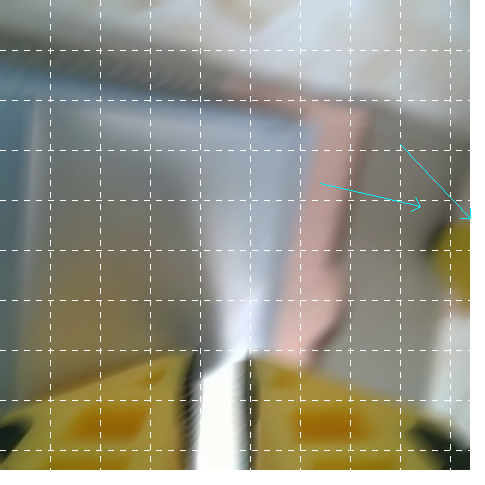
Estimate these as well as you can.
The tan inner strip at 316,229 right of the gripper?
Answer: yes
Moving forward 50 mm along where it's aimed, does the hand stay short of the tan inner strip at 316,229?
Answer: no
